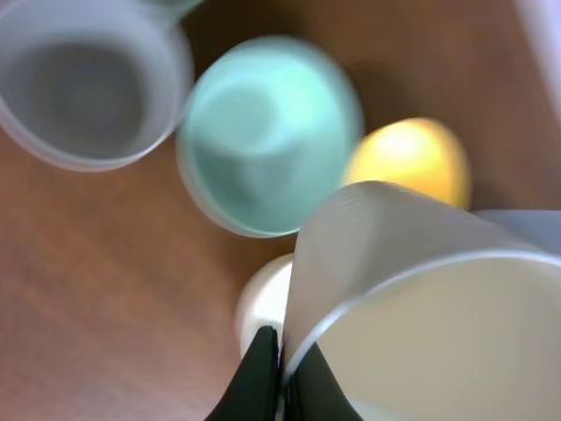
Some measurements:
[request] camera to the surface at (360, 140) distance pls
A. 319 mm
B. 193 mm
[reply] A.
[request] What's the depth to the surface at (21, 80)?
A. 85 mm
B. 179 mm
[reply] B.
[request] Tell me the distance between the camera and the surface at (402, 391).
A. 75 mm
B. 121 mm
C. 46 mm
D. 28 mm
[reply] B.
[request] Does the surface at (82, 329) fall at a range of less than 100 mm from the camera?
A. Yes
B. No
[reply] B.
[request] Estimate depth: the surface at (409, 157).
A. 328 mm
B. 649 mm
[reply] A.
[request] distance the surface at (402, 391) and the surface at (319, 149)
A. 187 mm
B. 87 mm
[reply] A.
